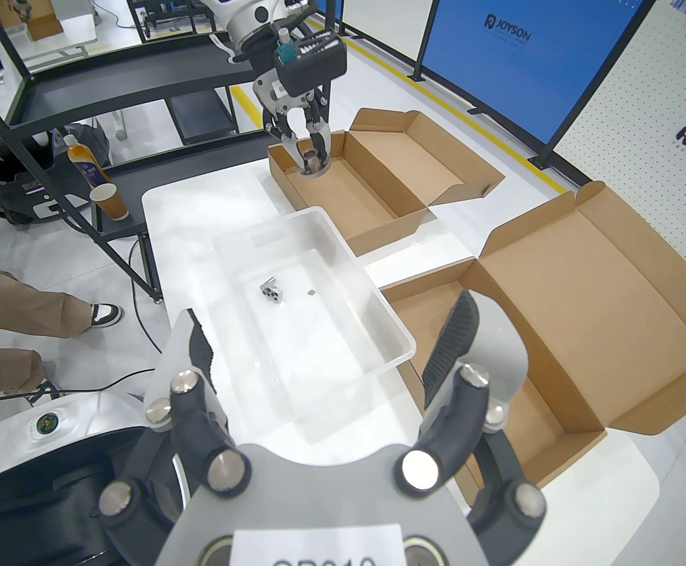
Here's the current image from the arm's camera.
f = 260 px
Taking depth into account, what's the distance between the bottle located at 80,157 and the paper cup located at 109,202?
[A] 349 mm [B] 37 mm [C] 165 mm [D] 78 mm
C
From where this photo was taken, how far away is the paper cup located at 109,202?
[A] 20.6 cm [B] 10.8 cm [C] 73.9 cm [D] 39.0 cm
C
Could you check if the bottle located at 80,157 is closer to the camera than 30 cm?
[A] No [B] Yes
A
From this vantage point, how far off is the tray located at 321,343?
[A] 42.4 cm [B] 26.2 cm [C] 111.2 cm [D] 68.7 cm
A
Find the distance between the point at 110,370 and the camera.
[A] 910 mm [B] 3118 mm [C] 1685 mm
A
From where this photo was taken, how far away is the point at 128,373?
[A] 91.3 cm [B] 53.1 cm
A
